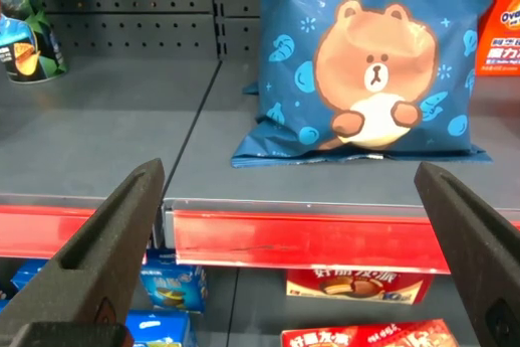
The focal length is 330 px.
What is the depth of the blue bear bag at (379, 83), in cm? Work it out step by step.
Physical size ≈ 16.0 cm
Edges: (258, 83), (474, 83)
Size in the image = 474 - 258 = 216 px
Depth = focal length × physical size / size in the image = 330 × 16.0 / 216 = 24.4 cm
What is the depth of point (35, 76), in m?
0.401
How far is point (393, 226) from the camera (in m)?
0.223
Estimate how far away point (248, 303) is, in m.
0.624
